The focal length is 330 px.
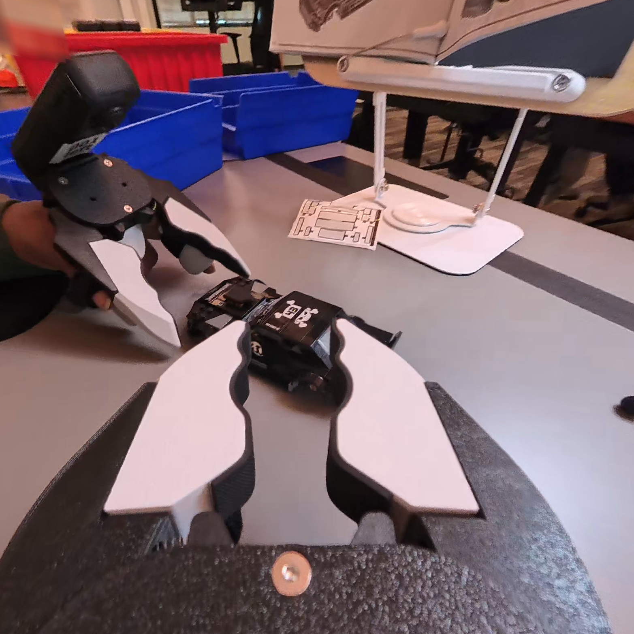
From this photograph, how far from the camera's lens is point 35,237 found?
0.242 meters

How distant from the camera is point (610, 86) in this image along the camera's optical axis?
28.1 centimetres

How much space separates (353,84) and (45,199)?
318 millimetres

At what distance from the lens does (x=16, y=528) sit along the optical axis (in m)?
0.150

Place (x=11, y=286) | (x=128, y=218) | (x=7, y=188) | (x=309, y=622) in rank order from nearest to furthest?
(x=309, y=622)
(x=128, y=218)
(x=11, y=286)
(x=7, y=188)

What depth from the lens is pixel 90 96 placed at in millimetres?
177

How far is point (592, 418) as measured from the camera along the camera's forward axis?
0.760ft

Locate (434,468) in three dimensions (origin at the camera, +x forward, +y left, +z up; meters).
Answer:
(0.069, -0.025, -0.033)

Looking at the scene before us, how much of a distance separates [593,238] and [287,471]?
0.478 meters

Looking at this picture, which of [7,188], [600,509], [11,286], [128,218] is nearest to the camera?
[600,509]

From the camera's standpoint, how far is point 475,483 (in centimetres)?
6.6

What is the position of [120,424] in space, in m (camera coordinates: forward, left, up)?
(0.074, 0.049, -0.027)

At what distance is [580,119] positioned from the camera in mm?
1356

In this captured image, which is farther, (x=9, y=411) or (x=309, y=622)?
(x=9, y=411)

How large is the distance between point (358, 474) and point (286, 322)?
0.538 ft

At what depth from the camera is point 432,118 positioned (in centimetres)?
388.9

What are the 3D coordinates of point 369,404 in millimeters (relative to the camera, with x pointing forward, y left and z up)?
(86, -13, -24)

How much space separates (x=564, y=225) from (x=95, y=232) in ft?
1.775

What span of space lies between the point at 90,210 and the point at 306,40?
0.949 ft

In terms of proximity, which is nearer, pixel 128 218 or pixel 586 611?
pixel 586 611

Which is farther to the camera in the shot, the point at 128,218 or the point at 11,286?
the point at 11,286

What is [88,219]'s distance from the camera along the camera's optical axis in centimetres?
22.3

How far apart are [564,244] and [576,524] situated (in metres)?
0.353
